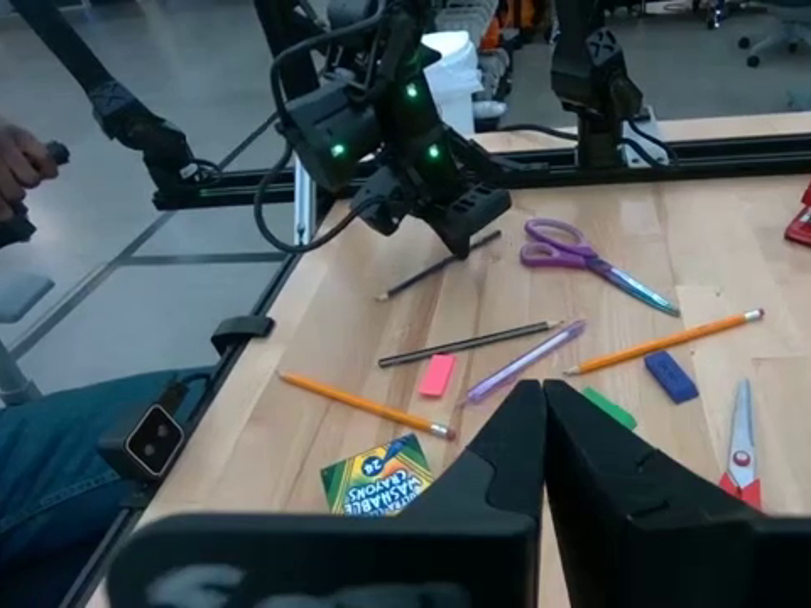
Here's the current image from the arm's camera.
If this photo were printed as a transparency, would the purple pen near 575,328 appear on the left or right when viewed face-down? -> Left
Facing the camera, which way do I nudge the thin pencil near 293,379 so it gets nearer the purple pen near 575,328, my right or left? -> Left
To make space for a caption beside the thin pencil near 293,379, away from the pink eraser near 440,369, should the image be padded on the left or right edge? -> Left
